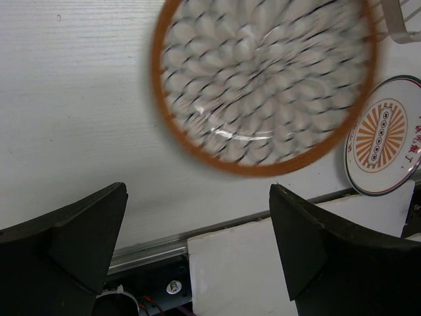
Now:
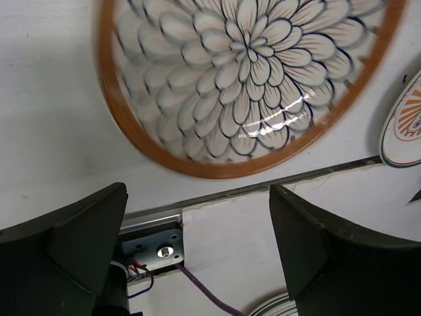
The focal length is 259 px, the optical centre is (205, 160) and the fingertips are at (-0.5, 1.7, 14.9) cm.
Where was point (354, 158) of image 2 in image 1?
[331, 191]
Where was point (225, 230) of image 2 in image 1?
[229, 264]
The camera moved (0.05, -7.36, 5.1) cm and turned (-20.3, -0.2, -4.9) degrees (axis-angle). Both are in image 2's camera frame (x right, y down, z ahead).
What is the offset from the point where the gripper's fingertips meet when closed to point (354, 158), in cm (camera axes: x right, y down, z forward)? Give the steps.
In image 1: (331, 191)
Lens distortion: small
With the camera's turn undone = (331, 191) rotated by (20.3, 0.2, 4.9) degrees = (335, 109)
Parallax in y = 109 - 158 = -49 px
Pixels from centre = 109 - 160 = -51 px
Depth = (focal length * move down - pixels from centre * move ahead) / parallax = (259 * (-7.36) - (-51) * 5.1) / (-49) = (-1906.24 - (-260.1)) / (-49) = -1646.14 / (-49) = 33.6 cm
Right of the camera: about 19.5 cm
Down from the camera: about -0.2 cm
Offset = (right, down, depth) - fingertips = (19.5, -0.2, 33.6) - (-0.5, 1.7, 14.9) = (20.0, -1.9, 18.7) cm
Between the fingers? no
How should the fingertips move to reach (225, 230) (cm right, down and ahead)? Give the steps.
In image 1: (229, 264)
Lens distortion: small
With the camera's turn undone = (229, 264) rotated by (20.3, 0.2, 4.9) degrees = (224, 169)
Parallax in y = 169 - 230 = -61 px
Pixels from centre = 169 - 160 = 9 px
Depth = (focal length * move down - pixels from centre * move ahead) / parallax = (259 * (-7.36) - 9 * 5.1) / (-61) = (-1906.24 - 45.9) / (-61) = -1952.14 / (-61) = 32.0 cm
Right of the camera = (x - centre x) * depth / focal length = (225 - 205) * 32.0 / 259 = 2.5 cm
Down from the camera = (y - centre y) * depth / focal length = (230 - 160) * 32.0 / 259 = 8.6 cm
Offset = (right, down, depth) - fingertips = (2.5, 8.6, 32.0) - (-0.5, 1.7, 14.9) = (3.0, 6.9, 17.1) cm
Between the fingers? no
